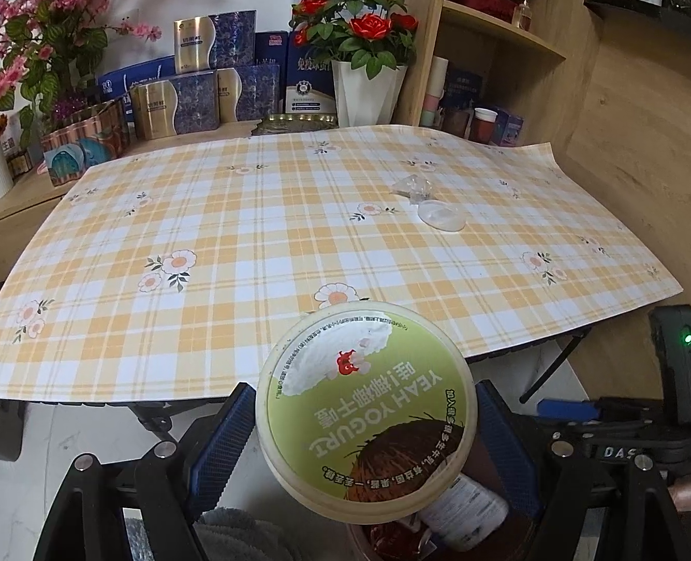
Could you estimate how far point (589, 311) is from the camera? 31 cm
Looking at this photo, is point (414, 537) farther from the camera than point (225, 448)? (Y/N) Y
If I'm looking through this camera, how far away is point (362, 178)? 47 cm
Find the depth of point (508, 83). 81 cm
